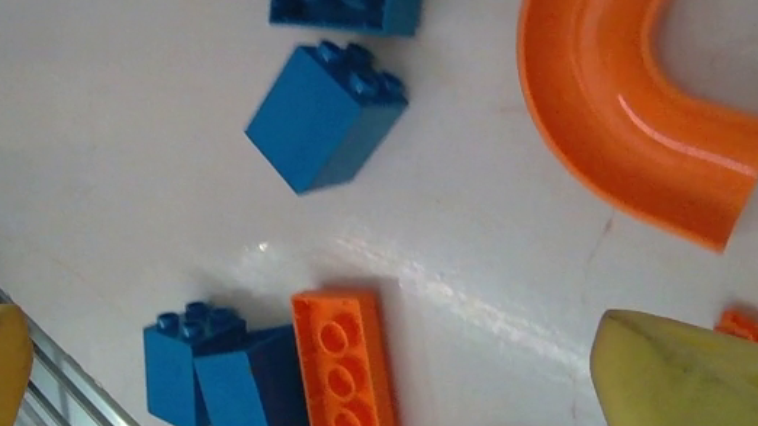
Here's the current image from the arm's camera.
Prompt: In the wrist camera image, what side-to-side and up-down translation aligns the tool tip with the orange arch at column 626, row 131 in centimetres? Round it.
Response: right by 8 centimeters, then up by 1 centimeter

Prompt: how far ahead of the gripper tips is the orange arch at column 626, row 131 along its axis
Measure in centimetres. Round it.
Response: 6 centimeters

